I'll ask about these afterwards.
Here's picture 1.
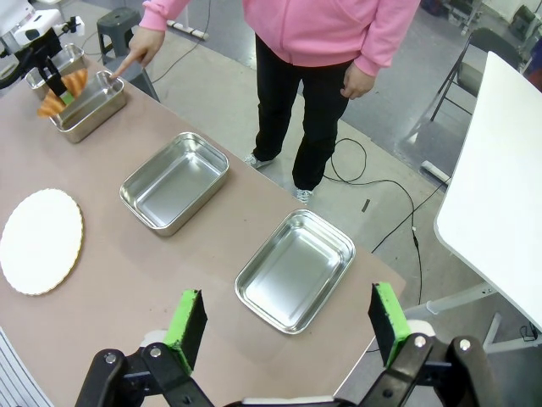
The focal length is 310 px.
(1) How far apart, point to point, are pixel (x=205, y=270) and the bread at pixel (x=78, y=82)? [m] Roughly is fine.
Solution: 0.48
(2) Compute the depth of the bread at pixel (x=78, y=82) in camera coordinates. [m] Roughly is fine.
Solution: 0.53
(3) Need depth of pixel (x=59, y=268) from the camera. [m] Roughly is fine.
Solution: 0.46
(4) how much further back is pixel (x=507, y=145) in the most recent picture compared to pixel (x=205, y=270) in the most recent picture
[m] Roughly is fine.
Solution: 0.24
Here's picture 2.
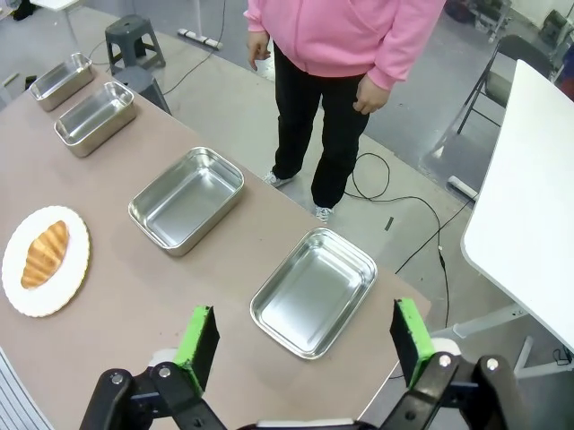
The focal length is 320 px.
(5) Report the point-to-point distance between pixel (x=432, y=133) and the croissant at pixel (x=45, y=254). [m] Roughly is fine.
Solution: 2.21
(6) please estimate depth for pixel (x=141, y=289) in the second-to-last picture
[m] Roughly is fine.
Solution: 0.48
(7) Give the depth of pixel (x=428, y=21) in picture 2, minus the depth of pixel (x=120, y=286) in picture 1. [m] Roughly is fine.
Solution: 0.12
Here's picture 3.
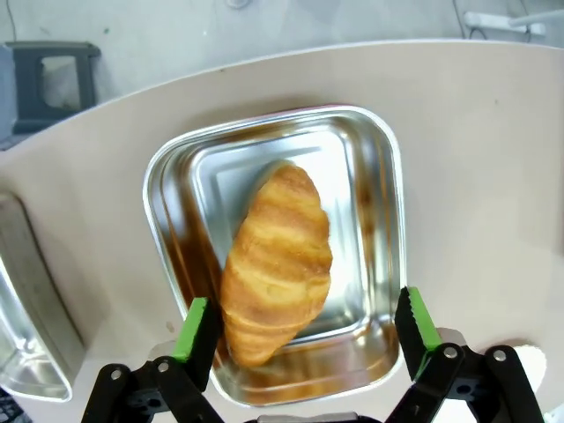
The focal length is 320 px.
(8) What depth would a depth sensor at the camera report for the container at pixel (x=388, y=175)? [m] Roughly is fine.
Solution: 0.16
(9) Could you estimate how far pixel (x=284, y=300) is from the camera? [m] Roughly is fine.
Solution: 0.18
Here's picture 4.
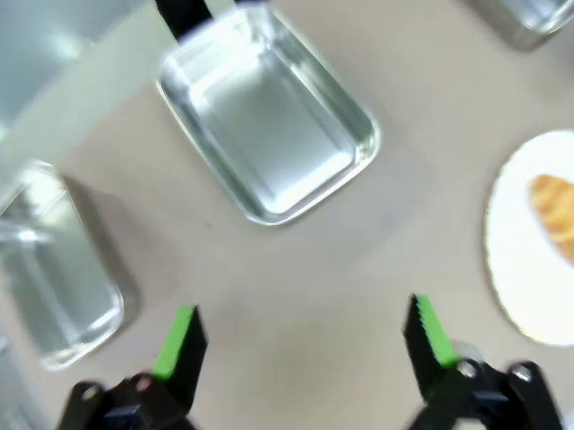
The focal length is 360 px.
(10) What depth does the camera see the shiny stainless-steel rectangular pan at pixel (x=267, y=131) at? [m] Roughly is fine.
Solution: 0.33
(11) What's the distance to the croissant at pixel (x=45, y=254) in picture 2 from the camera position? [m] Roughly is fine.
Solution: 0.46
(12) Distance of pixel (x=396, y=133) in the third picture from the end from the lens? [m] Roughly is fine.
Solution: 1.97
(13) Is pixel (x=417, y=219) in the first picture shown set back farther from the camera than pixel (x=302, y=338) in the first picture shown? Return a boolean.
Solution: True
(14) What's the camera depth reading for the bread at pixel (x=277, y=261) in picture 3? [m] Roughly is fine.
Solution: 0.18
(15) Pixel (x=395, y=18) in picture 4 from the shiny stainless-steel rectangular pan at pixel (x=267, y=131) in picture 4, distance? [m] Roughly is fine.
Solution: 0.19
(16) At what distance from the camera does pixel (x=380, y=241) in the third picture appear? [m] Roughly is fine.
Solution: 0.19
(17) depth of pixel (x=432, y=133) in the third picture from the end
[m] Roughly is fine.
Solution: 2.01
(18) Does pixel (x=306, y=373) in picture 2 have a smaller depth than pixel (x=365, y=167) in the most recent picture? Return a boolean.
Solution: False
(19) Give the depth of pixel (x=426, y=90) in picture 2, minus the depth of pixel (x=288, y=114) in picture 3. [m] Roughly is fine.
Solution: 2.11
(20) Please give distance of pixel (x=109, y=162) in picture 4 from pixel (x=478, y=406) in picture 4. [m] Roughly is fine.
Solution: 0.37
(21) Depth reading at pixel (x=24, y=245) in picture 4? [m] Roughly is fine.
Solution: 0.34
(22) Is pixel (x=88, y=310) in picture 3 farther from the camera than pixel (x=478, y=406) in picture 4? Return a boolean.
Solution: True
